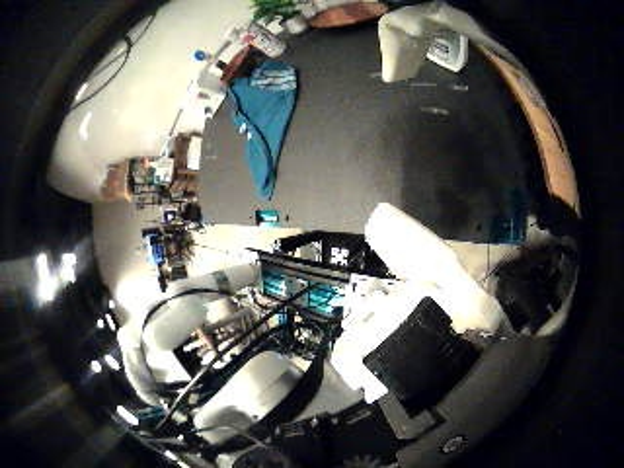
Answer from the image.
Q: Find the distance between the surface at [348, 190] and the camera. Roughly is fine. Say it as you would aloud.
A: Twenty-six centimetres
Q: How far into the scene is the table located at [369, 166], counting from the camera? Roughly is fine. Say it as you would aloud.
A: Twenty-three centimetres
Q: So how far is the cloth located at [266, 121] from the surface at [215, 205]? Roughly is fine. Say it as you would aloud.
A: Forty centimetres
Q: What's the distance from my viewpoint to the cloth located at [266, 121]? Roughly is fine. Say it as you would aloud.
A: Thirty-three centimetres
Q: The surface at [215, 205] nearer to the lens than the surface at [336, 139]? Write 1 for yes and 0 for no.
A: 0
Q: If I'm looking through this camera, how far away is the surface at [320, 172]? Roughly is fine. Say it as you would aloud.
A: Twenty-eight centimetres
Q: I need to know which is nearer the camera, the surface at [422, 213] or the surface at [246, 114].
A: The surface at [422, 213]
